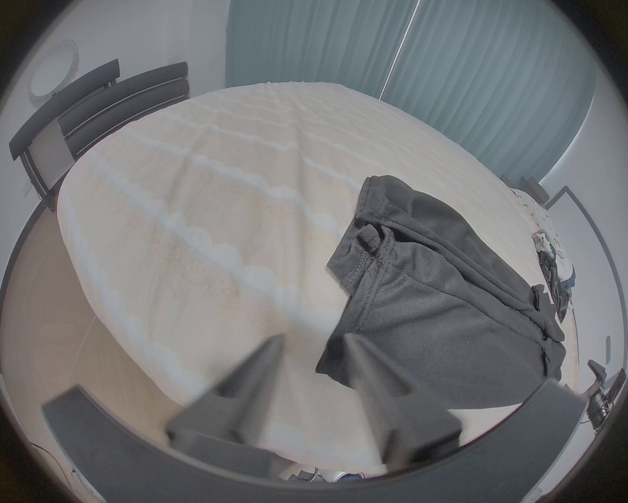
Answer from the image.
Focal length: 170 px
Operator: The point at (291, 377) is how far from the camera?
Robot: about 8.0 centimetres
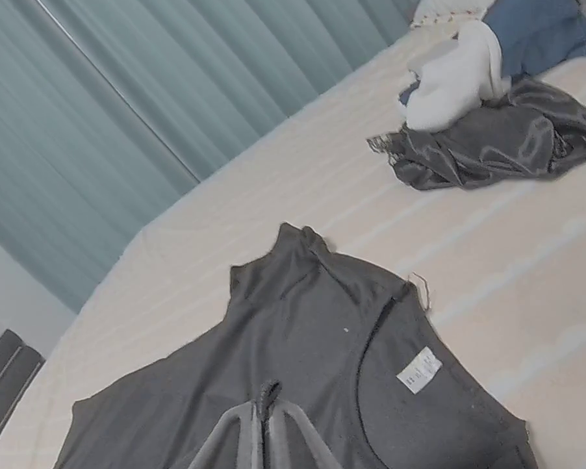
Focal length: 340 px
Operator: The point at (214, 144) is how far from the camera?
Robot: about 171.5 centimetres
